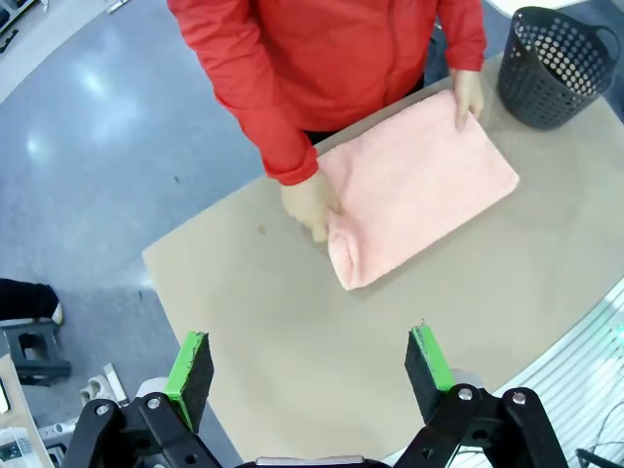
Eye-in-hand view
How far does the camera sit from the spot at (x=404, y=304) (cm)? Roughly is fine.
63 centimetres.
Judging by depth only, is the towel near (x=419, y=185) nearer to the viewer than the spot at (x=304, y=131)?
Yes.
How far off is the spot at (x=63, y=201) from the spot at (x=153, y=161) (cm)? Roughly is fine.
71 centimetres.
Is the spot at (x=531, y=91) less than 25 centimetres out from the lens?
No.
